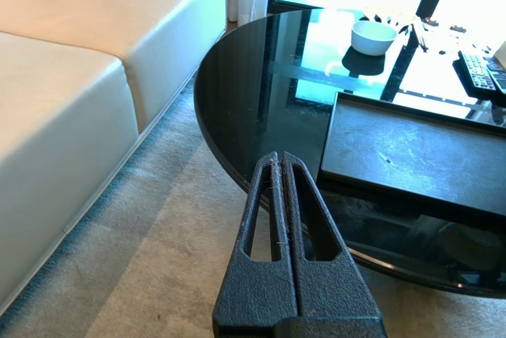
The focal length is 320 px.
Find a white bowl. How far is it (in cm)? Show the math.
Position in the image: (374, 34)
Edge pixels: (351, 33), (391, 42)
Span in pixels = sqrt((391 - 351)^2 + (42 - 33)^2) = 41 px
Physical span: about 10.4 cm
Depth = focal length * physical span / span in pixels = 320 * 10.4 / 41 = 81.2 cm
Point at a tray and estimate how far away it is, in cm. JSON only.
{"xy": [435, 162], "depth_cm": 54.7}
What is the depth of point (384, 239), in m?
0.442
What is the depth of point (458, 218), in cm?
47.6
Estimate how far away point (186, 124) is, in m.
1.297
